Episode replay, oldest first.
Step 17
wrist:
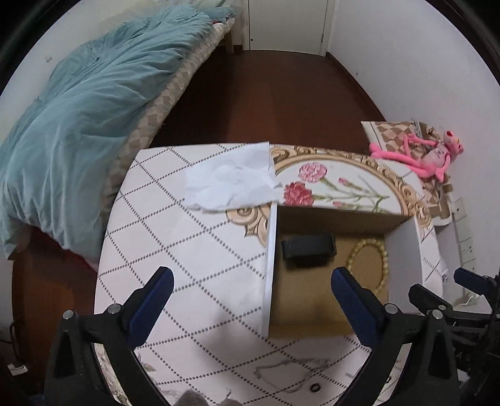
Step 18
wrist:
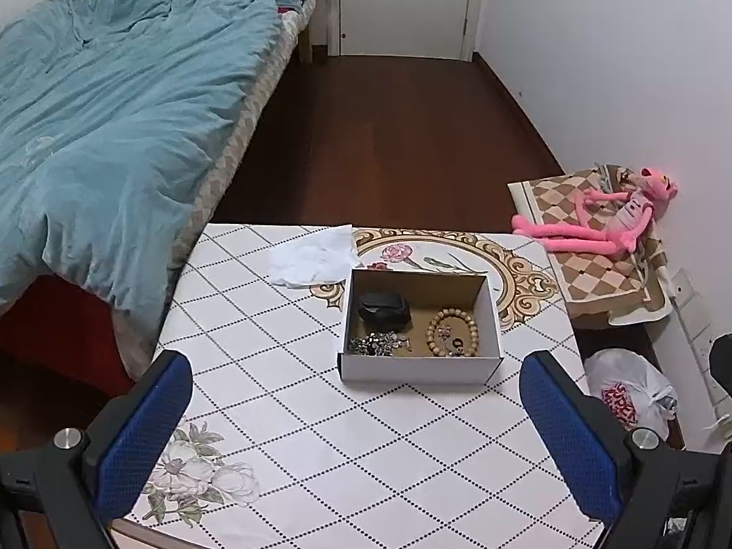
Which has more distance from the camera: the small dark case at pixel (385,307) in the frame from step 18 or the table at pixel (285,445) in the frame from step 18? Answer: I'd go with the small dark case.
